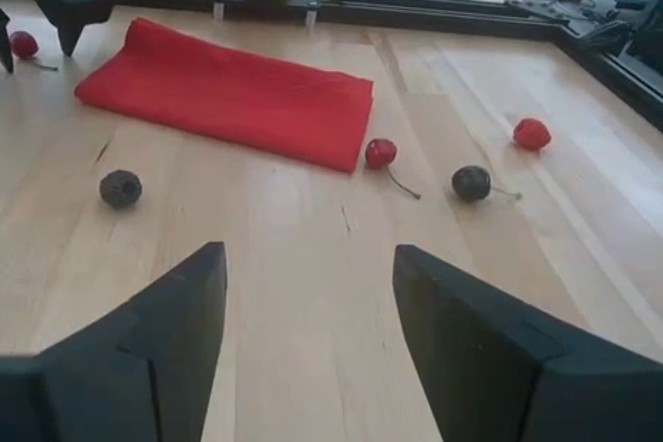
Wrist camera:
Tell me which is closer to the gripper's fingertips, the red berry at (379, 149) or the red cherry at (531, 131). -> the red berry
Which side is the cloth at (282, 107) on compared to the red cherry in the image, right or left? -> left
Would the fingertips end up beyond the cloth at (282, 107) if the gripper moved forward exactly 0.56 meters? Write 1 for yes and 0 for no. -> 1
